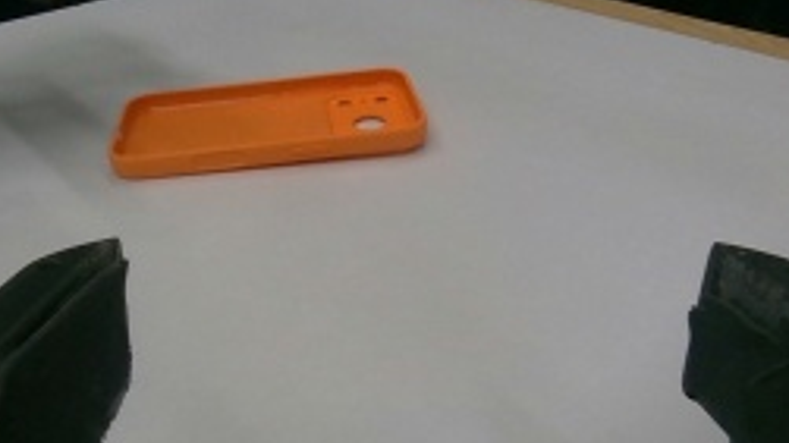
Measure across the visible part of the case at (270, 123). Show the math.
Actual size ~ 15.8 cm
Edges: (115, 139), (421, 108)
Size in the image = sqrt((421 - 115)**2 + (139 - 108)**2) = 308 px
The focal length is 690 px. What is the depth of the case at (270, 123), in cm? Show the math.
Distance from the camera = focal length * actual size / size in the image = 690 * 15.8 / 308 = 35.4 cm
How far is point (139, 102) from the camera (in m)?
0.374
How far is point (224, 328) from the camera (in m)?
0.239
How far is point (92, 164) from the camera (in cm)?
33.8
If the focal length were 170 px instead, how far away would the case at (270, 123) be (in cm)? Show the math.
Distance from the camera = focal length * actual size / size in the image = 170 * 15.8 / 308 = 8.7 cm
